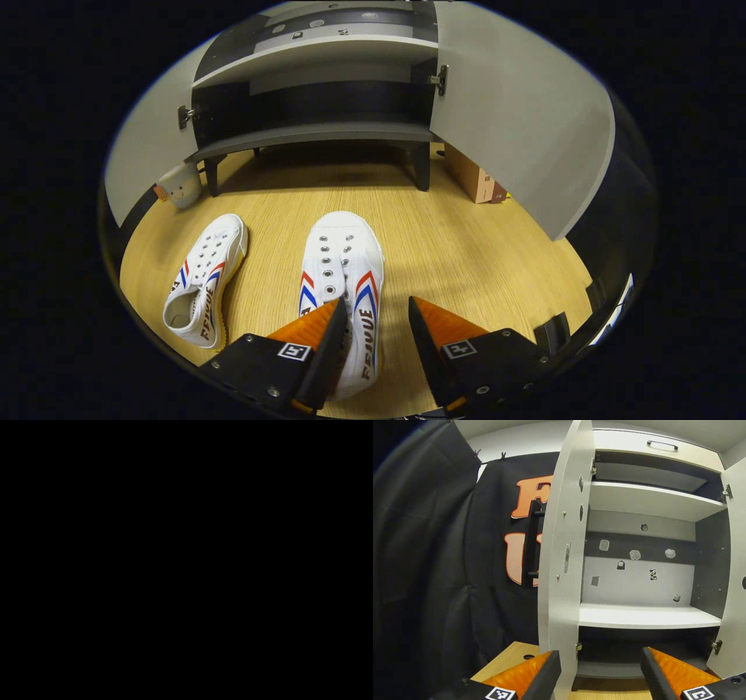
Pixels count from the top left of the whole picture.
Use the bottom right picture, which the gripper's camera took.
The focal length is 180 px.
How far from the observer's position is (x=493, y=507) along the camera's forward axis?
918 mm

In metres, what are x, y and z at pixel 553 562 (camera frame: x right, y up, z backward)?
(-0.007, -0.004, -0.204)

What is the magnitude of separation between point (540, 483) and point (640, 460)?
0.563 metres

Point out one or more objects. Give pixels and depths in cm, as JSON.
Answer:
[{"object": "shoe cabinet", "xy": [652, 538], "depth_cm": 57.7}]

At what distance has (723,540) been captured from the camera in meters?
0.351

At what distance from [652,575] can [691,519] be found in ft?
1.009

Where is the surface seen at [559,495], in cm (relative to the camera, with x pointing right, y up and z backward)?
(-0.4, 9.0, -19.9)

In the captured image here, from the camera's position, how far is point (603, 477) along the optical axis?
64.8 centimetres

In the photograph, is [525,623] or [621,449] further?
[525,623]

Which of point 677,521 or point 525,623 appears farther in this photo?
point 525,623

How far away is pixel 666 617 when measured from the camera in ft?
1.297

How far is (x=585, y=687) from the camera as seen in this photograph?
1.445 ft

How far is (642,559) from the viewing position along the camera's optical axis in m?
0.583

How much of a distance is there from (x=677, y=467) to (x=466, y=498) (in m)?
1.058

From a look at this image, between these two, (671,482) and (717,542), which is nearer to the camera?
(717,542)

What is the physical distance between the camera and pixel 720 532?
0.367 m

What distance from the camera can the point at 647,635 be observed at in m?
0.542

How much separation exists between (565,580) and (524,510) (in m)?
0.730
